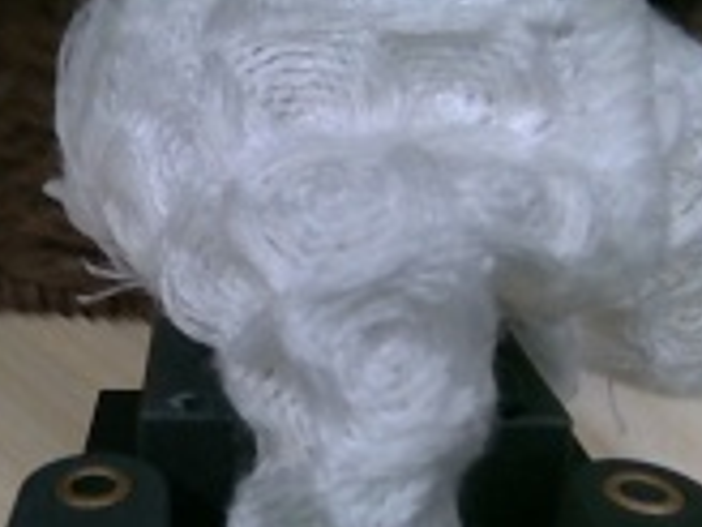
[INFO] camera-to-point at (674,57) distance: 7.4 cm
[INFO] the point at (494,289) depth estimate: 7.1 cm
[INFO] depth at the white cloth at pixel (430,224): 6.7 cm
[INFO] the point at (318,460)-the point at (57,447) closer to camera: The point at (318,460)
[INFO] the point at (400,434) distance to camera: 6.8 cm
